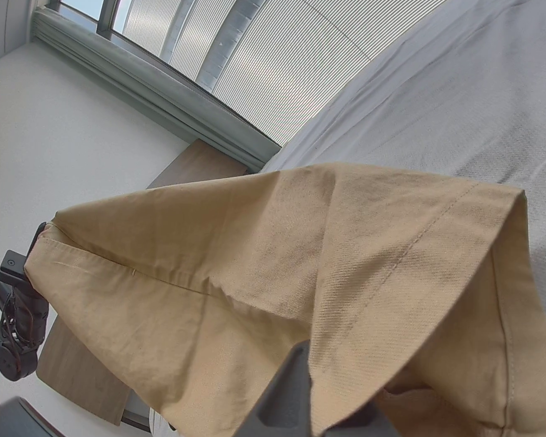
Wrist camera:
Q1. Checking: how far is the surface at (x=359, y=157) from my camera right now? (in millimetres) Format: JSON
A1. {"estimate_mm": 291}

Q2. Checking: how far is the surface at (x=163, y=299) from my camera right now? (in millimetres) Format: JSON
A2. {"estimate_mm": 172}

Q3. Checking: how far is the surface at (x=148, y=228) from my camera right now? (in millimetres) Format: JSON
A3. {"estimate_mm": 182}

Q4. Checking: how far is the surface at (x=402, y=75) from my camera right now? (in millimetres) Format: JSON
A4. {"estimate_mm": 332}

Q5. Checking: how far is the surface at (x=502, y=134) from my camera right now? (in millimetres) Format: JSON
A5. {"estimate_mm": 96}

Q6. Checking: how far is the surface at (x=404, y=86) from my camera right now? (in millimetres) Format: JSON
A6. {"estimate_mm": 292}

